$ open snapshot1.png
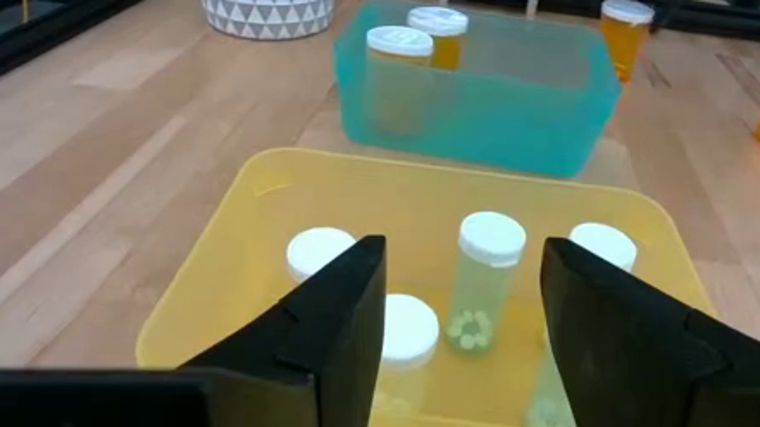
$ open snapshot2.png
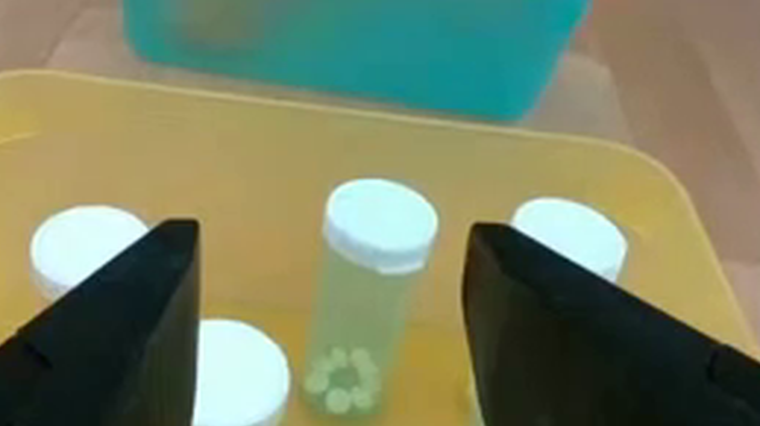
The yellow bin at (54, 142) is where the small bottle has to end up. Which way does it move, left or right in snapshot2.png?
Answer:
Left
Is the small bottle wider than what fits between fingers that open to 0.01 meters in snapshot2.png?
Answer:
Yes
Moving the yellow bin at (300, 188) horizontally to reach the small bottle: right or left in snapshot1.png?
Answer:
Right
